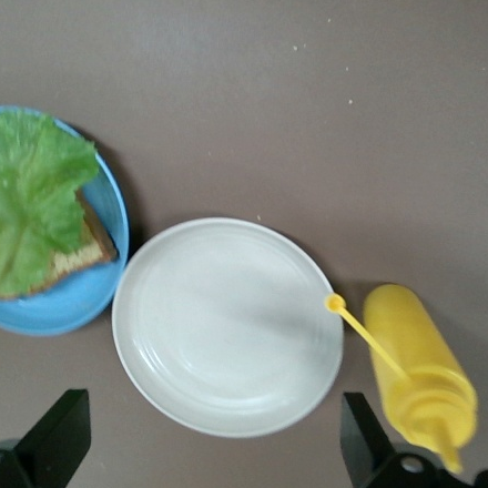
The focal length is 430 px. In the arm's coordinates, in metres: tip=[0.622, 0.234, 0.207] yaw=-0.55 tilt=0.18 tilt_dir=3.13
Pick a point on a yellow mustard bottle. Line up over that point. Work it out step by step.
Yellow mustard bottle: at (422, 365)
Going straight down, the gripper lands at: (269, 266)
Gap right in the image ≈ 0.095 m
Gap up in the image ≈ -0.021 m
Image right, in the arm's axes = (cos(yaw), sin(yaw)) = (cos(-0.55), sin(-0.55)) = (0.853, -0.523)
Image up, in the arm's axes = (-sin(yaw), cos(yaw)) = (0.523, 0.853)
Move = gap right × image right + gap up × image up = 0.095 × (0.853, -0.523) + (-0.021) × (0.523, 0.853) = (0.070, -0.068) m
New position = tip + move = (0.622, 0.234) + (0.070, -0.068) = (0.692, 0.166) m
Distance to move = √(0.070² + (-0.068)²) = 0.098 m
Lined up before the move (within 0.02 m)? 0.098 ≥ 0.02, so no
